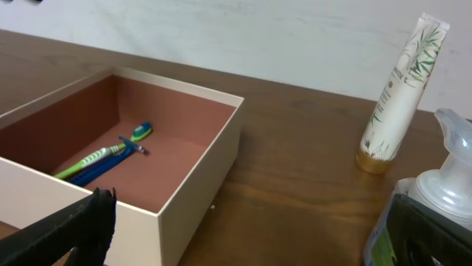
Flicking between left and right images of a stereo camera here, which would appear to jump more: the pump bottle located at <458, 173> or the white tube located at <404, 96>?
the pump bottle
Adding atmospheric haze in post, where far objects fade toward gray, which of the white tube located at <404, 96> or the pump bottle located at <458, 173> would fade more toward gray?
the white tube
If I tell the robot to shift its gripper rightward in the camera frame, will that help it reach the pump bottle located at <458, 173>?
yes
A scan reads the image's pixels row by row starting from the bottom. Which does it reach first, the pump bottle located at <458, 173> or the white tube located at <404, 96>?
the pump bottle
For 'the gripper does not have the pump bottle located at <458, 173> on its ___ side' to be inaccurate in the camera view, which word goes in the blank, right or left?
right
